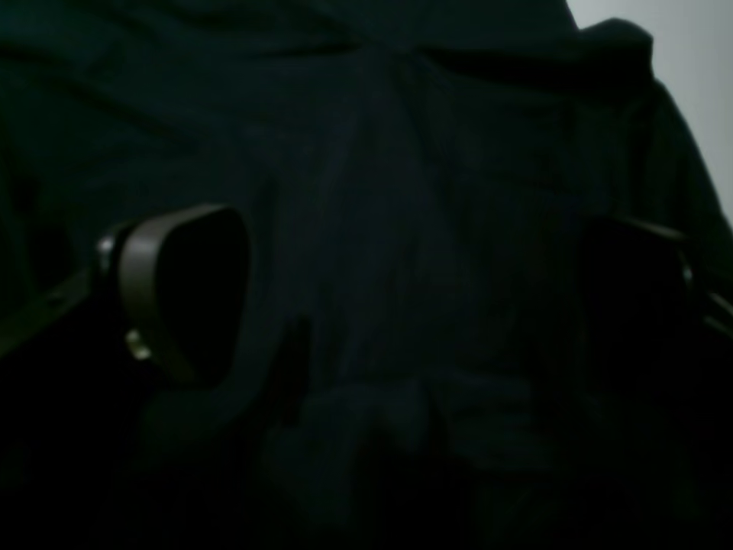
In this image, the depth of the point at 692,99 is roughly 9.5 inches.
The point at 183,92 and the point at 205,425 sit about 6.0 inches from each other.
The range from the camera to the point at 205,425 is 6.7 inches.
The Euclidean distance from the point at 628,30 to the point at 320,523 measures 11.8 inches.
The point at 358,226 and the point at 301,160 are 1.7 inches apart.
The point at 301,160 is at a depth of 8.0 inches.
